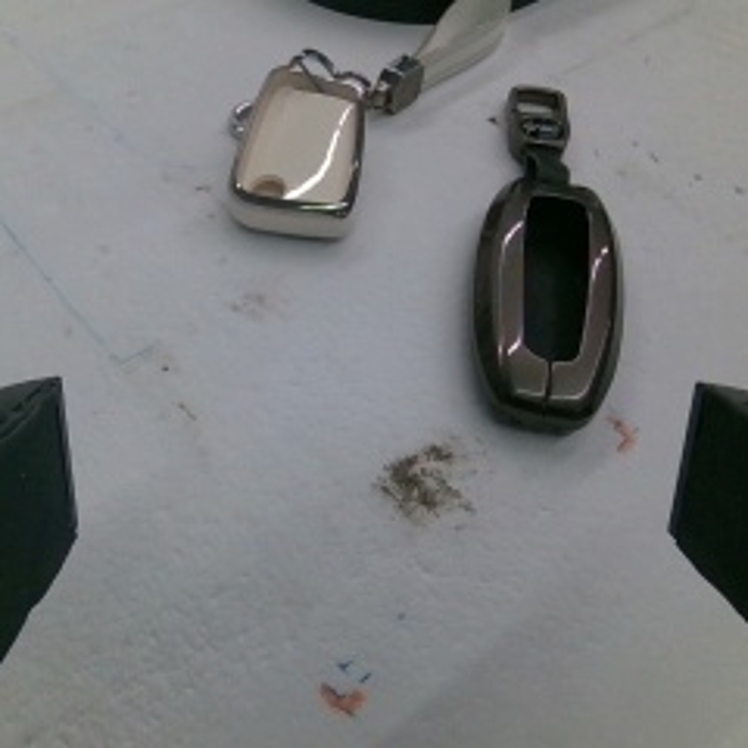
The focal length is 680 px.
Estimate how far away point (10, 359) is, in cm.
18.1
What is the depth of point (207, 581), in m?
0.146
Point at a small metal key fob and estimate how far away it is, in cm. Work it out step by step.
Pixel: (546, 313)
Edges: (478, 260), (618, 260)
Span in the image = 618 - 478 = 140 px
Real span ≈ 4.0 cm
Distance = focal length × real span / span in the image = 680 × 4.0 / 140 = 19.4 cm
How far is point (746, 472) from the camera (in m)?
0.085
